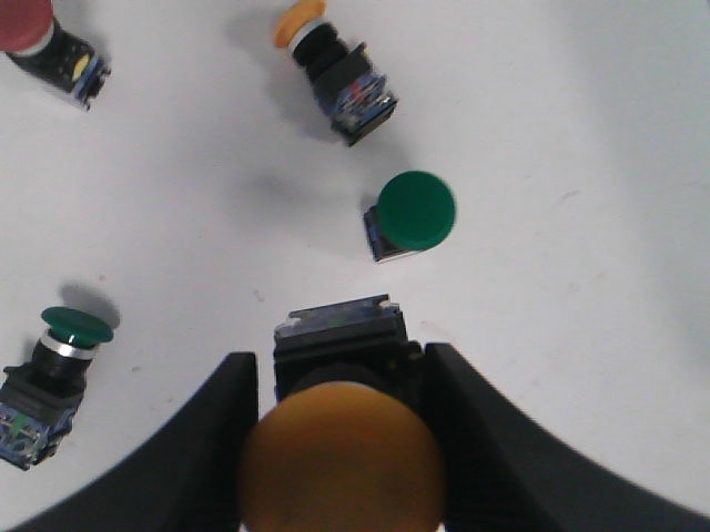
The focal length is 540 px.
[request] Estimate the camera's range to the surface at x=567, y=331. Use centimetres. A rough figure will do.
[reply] about 33 centimetres
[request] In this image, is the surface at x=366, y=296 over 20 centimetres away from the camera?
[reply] yes
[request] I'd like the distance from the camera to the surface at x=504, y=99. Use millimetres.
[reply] about 348 millimetres
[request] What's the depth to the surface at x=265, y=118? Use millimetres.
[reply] about 339 millimetres
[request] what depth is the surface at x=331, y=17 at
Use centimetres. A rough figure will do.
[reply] about 35 centimetres
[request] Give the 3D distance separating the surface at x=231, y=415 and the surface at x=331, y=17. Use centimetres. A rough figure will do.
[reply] about 31 centimetres
